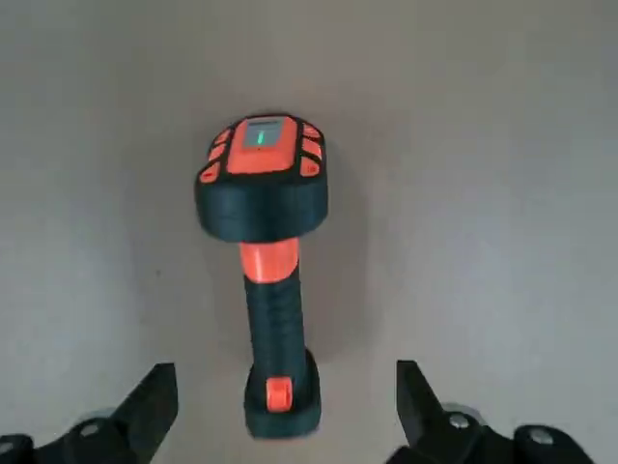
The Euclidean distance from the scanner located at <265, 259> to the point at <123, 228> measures 12.5 cm.
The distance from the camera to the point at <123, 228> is 25.3 cm.
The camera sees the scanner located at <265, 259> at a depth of 18.6 cm.
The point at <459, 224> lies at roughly 25.6 cm from the camera.
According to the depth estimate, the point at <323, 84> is 23.7 cm from the camera.
